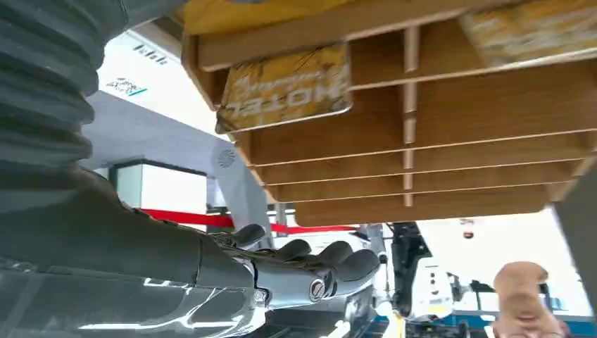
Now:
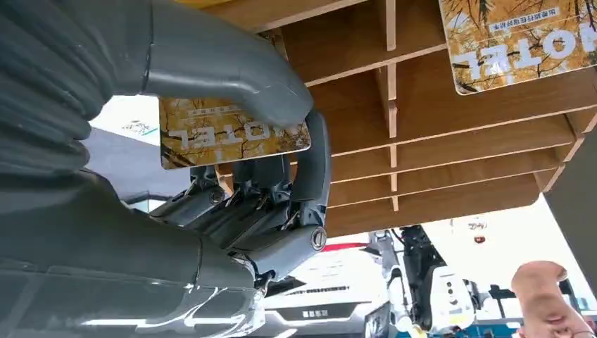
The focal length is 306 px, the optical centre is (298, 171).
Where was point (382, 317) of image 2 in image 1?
[364, 299]
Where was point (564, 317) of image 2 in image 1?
[537, 317]
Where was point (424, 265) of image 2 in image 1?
[410, 254]
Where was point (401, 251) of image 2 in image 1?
[389, 238]
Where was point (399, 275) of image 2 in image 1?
[385, 262]
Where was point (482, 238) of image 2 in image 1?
[471, 234]
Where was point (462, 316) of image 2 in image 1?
[441, 306]
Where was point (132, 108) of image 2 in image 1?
[118, 64]
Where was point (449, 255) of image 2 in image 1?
[437, 247]
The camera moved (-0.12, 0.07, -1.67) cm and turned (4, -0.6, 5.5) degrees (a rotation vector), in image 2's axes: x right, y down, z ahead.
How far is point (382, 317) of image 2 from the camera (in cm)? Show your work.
Same point in image 1: (364, 299)
Lens distortion: small
With the camera's turn undone = (364, 299) rotated by (-4, 0.6, -5.5) degrees = (383, 318)
Disparity in x = 383 - 382 = 1 px, too small to triangulate
Depth: about 528.9 cm
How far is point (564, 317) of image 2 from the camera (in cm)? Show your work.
Same point in image 1: (537, 317)
Lens distortion: small
With the camera's turn undone = (537, 317) rotated by (-4, 0.6, -5.5) degrees = (565, 320)
Disparity in y = 320 - 317 = 3 px, too small to triangulate
Depth: about 75.9 cm
